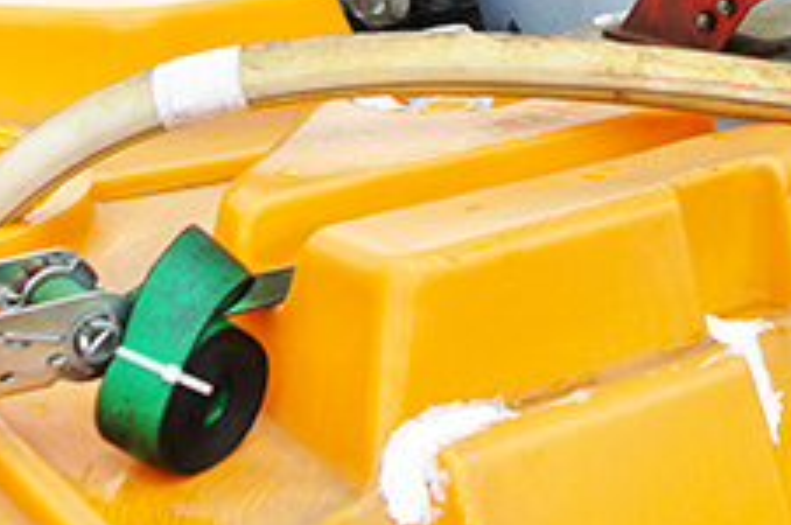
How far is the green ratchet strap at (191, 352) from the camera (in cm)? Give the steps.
Edge pixels: (225, 248), (150, 467)
Real span ≈ 17.3 cm
Apparent span = sqrt((225 - 150)^2 + (467 - 248)^2) = 231 px
Focal length ≈ 1820 px
Depth = focal length * real span / apparent span = 1820 * 17.3 / 231 = 136.3 cm
